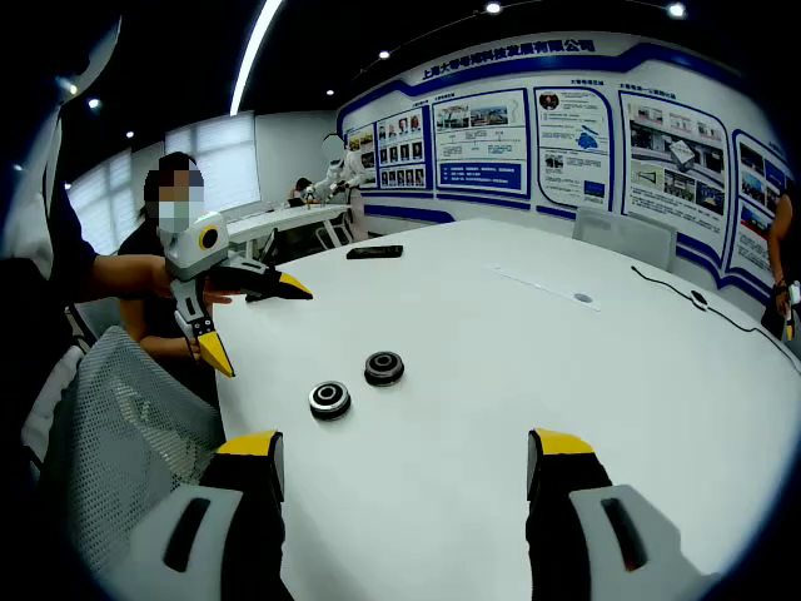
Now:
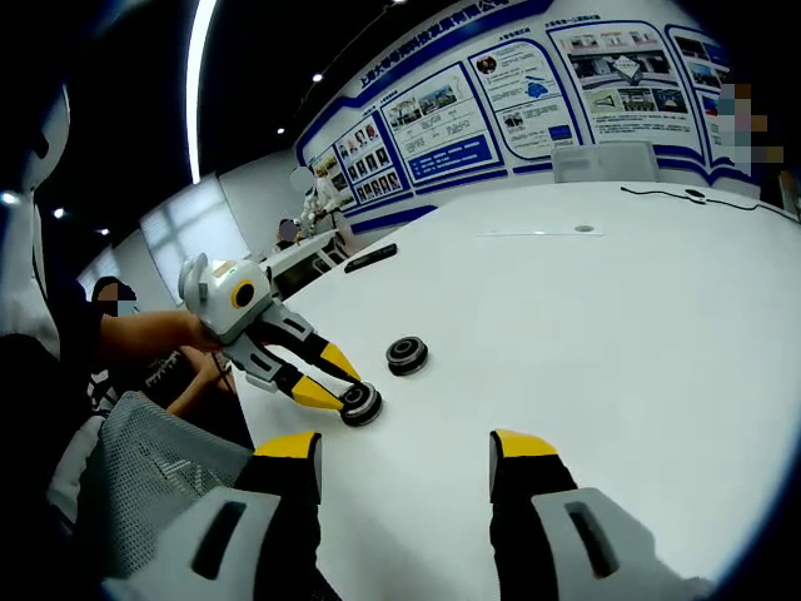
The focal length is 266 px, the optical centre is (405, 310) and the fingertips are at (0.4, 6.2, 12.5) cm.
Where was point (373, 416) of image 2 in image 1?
[340, 416]
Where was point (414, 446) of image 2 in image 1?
[372, 456]
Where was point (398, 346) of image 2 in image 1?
[379, 358]
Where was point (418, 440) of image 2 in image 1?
[376, 451]
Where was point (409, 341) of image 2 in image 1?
[390, 356]
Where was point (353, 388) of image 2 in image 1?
[327, 385]
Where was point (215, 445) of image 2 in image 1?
[184, 397]
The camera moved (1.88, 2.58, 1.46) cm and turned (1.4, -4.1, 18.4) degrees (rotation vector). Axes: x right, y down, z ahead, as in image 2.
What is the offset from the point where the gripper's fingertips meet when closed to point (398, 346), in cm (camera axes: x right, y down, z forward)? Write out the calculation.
In image 1: (379, 358)
Lens distortion: small
With the camera's turn undone = (379, 358) rotated by (-1.4, 4.1, -18.4) degrees = (415, 367)
Shift in y = 367 - 346 = 21 px
Pixels from centre = 367 - 310 = 57 px
Depth = (focal length · move down - pixels from centre · move ahead) / shift = (266 · 2.58 - 57 · 1.46) / 21 = (686.28 - 83.22) / 21 = 603.06 / 21 = 28.7 cm
Right of the camera = (x - centre x) · depth / focal length = (398 - 405) · 28.7 / 266 = -0.8 cm
Down from the camera = (y - centre y) · depth / focal length = (346 - 310) · 28.7 / 266 = 3.9 cm
From the fingertips = (right, down, depth) - fingertips = (-0.8, 3.9, 28.7) - (0.4, 6.2, 12.5) = (-1.2, -2.3, 16.2) cm
Between the fingers? no
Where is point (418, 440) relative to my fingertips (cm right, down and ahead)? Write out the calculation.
In image 1: (376, 451)
Lens distortion: small
With the camera's turn undone = (376, 451) rotated by (-1.4, 4.1, -18.4) degrees = (442, 458)
Shift in x = 442 - 418 = 24 px
Pixels from centre = 442 - 405 = 37 px
Depth = (focal length · move right - pixels from centre · move ahead) / shift = (266 · 1.88 - 37 · 1.46) / 24 = (500.08 - 54.02) / 24 = 446.06 / 24 = 18.6 cm
Right of the camera ≈ 1.0 cm
Down from the camera ≈ 9.9 cm
From the fingertips = (right, down, depth) - fingertips = (1.0, 9.9, 18.6) - (0.4, 6.2, 12.5) = (0.6, 3.7, 6.1) cm
Between the fingers? no
